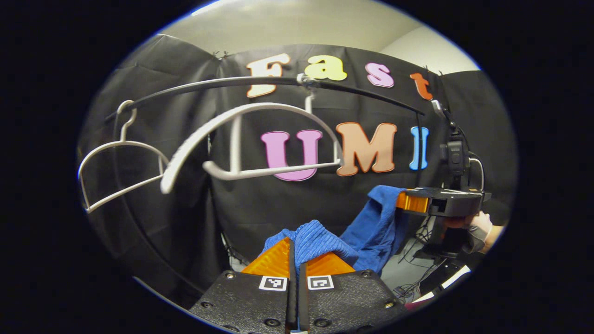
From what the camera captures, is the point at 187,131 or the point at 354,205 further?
the point at 354,205

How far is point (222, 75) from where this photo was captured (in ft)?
2.20

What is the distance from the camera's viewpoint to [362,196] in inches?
27.92

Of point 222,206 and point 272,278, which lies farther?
point 222,206

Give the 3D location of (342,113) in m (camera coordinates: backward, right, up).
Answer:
(-0.631, 0.212, 0.298)

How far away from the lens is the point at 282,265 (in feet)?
0.28

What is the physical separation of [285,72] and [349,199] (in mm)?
835

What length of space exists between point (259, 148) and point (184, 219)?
0.55m

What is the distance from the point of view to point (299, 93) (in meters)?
0.64

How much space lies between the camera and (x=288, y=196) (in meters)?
0.74

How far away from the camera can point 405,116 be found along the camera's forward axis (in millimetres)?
606

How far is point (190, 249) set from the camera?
0.47 m

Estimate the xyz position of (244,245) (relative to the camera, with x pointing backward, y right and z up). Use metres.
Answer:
(-0.821, -0.348, -0.573)

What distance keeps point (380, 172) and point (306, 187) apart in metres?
0.40

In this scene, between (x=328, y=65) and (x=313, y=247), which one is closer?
(x=313, y=247)

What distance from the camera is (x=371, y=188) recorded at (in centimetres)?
70.0

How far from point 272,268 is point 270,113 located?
735 mm
